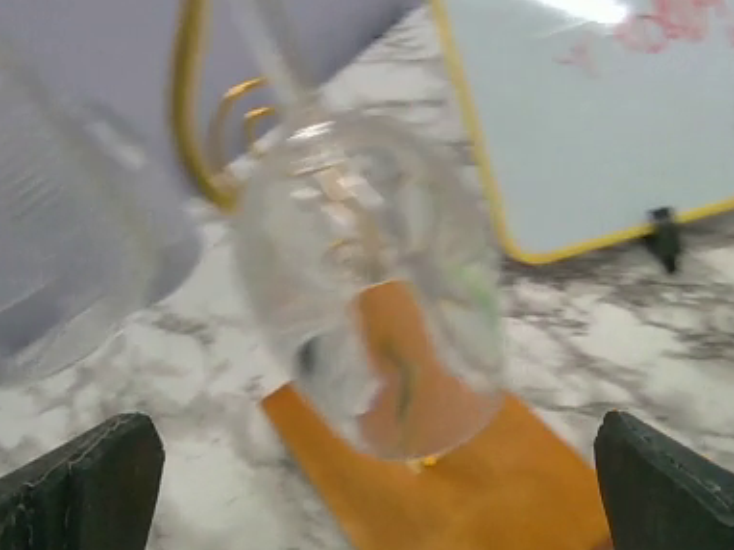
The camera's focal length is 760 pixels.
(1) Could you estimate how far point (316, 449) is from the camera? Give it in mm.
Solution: 436 millimeters
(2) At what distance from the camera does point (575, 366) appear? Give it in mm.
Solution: 439 millimeters
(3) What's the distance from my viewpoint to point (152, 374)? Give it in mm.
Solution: 568 millimeters
